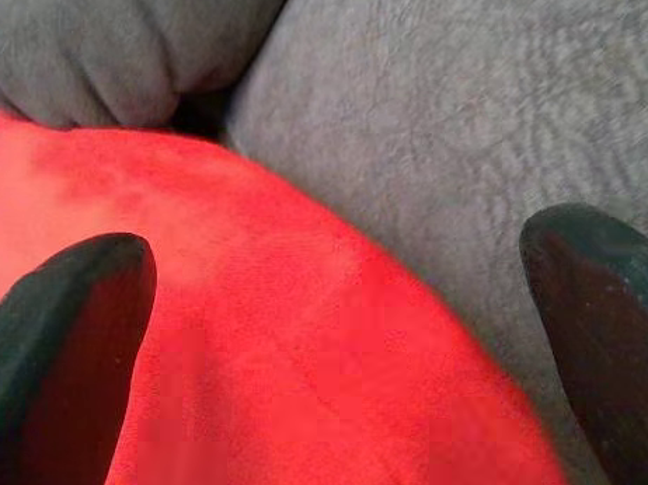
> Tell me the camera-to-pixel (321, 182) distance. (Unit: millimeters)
approx. 162 mm
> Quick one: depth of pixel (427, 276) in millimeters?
approx. 131 mm
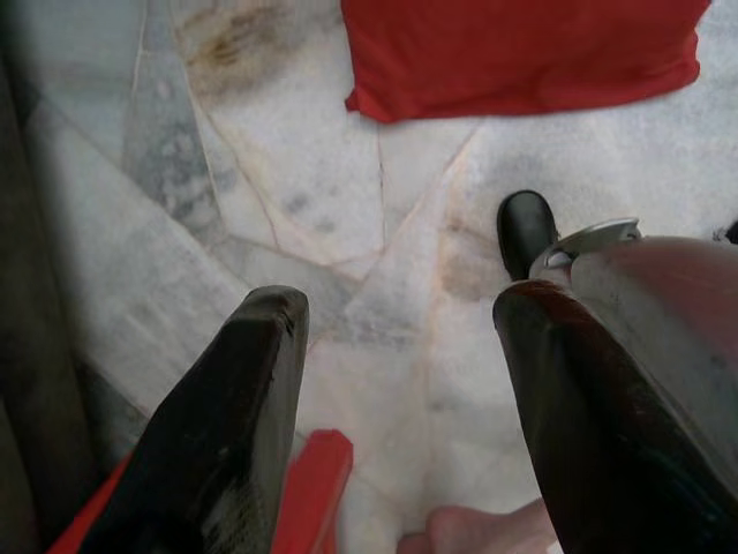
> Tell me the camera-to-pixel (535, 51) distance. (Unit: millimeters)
approx. 459 mm
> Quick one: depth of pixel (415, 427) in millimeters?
approx. 674 mm
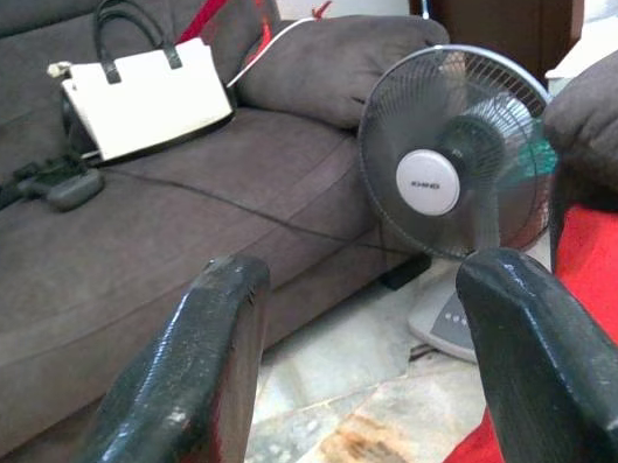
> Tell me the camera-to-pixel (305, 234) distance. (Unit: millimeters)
approx. 837 mm
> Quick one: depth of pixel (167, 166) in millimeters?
approx. 863 mm
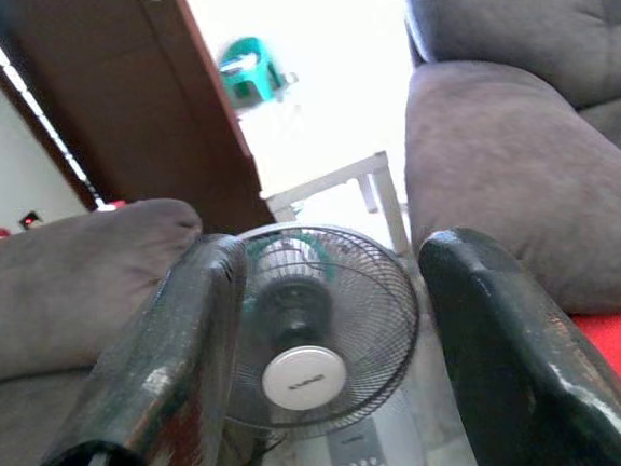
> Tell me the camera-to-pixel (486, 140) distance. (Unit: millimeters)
approx. 543 mm
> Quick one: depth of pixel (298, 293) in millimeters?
approx. 595 mm
